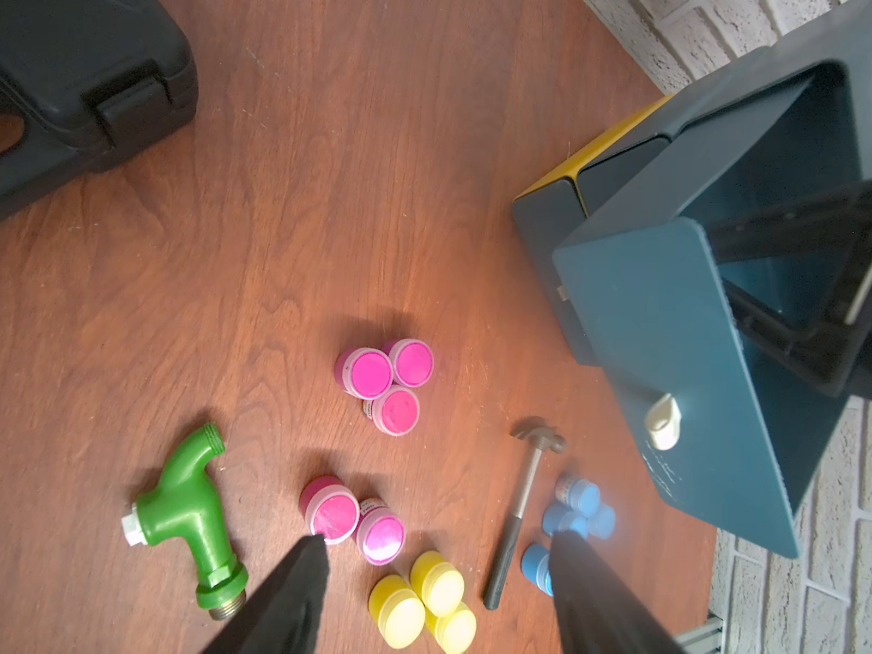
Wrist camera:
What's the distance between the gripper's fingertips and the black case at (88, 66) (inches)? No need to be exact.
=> 9 in
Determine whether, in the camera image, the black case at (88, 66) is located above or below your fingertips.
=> above
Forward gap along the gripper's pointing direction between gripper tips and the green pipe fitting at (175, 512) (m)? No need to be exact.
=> 0.08 m
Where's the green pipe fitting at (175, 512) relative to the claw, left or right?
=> left
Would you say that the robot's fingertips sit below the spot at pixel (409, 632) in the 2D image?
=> no
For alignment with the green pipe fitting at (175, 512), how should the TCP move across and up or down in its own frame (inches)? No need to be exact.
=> left 6 in / down 3 in
